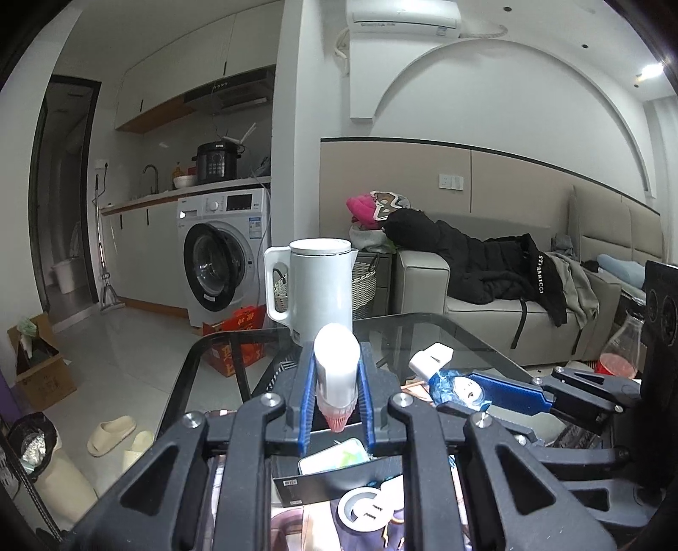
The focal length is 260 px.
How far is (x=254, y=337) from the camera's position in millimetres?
598

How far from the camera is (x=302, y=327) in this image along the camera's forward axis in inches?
21.82

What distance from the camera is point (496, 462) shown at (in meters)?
0.05

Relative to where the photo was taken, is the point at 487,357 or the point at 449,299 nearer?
the point at 487,357

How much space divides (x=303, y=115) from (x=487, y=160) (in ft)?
4.05

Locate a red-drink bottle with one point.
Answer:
[623,352]

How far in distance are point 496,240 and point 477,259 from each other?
0.23m

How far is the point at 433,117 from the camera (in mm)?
1439

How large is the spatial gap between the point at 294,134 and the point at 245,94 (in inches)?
32.41

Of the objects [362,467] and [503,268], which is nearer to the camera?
[362,467]

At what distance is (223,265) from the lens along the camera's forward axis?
132.0cm

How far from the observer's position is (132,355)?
1.12 metres

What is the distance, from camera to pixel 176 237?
4.729ft

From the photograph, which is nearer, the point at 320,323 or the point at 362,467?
the point at 362,467

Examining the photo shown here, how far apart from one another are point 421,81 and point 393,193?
926mm

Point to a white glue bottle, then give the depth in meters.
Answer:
[336, 373], 0.100 meters

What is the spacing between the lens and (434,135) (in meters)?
1.48

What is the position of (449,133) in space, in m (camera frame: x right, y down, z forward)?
(0.764, -1.014, 1.450)

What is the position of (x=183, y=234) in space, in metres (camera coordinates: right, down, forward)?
(-0.891, -0.276, 1.299)
